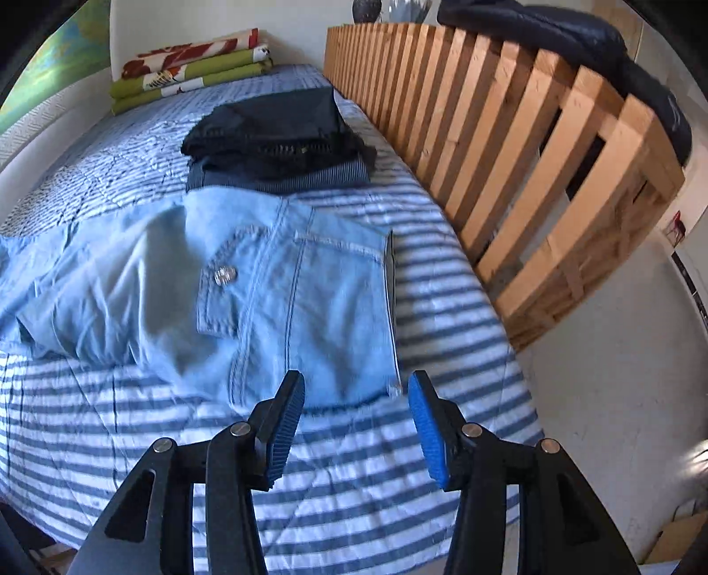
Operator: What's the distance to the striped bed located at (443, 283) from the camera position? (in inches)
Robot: Around 11.5 inches
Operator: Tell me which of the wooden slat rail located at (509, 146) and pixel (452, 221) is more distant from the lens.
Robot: Pixel (452, 221)
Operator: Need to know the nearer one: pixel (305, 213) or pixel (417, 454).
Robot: Pixel (417, 454)
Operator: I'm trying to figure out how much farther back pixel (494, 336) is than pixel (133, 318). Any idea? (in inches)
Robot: Around 2.7 inches
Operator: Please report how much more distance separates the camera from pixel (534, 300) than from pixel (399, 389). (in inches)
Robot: Around 2.0 inches
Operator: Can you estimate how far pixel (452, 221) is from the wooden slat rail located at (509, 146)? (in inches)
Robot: Around 6.4 inches
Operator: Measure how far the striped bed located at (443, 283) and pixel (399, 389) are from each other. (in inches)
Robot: Around 5.3 inches
